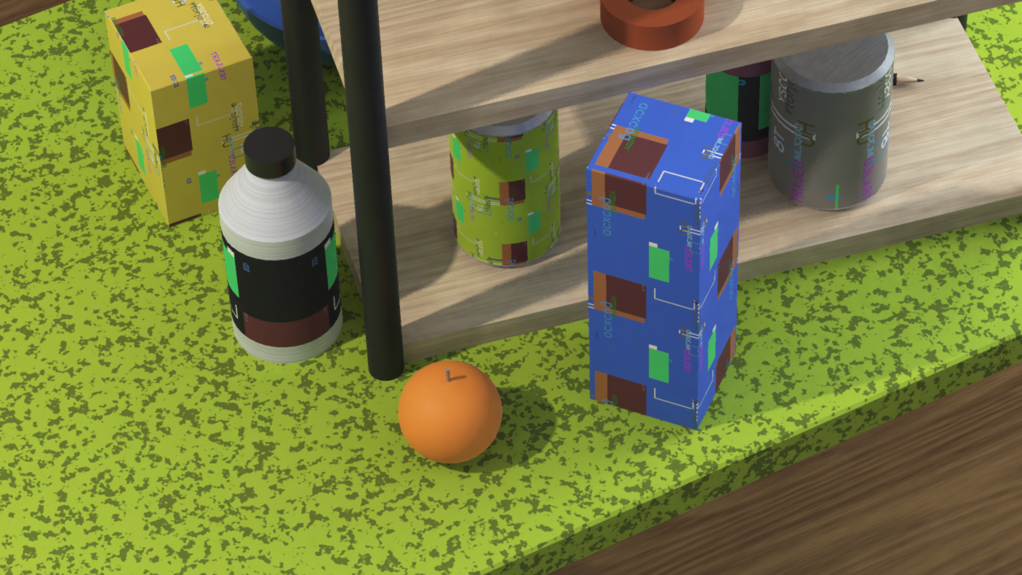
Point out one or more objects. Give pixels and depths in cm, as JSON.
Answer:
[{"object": "bottle", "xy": [280, 252], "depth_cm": 221.7}, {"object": "box", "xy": [663, 259], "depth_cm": 214.6}]

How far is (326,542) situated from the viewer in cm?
219.7

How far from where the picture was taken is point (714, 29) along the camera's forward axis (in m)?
2.184

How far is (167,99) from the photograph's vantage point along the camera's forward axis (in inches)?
90.17

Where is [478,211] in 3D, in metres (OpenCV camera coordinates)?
(-0.020, -0.046, 2.280)

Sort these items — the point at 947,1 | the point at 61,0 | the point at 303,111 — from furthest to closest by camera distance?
the point at 61,0, the point at 303,111, the point at 947,1

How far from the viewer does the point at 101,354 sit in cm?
229.9

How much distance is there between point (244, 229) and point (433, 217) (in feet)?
0.562

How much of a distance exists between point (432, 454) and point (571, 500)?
0.282 ft

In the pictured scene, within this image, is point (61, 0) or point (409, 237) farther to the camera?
point (61, 0)

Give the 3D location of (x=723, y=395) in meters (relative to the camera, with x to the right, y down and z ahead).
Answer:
(0.127, 0.064, 2.264)

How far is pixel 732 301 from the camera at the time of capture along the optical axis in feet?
7.349

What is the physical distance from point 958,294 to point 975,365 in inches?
1.95

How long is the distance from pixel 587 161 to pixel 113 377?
0.329 metres

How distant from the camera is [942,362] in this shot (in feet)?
7.471

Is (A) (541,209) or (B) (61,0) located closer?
(A) (541,209)

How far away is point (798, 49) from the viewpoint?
2.191 meters

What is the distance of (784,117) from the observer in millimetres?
2295
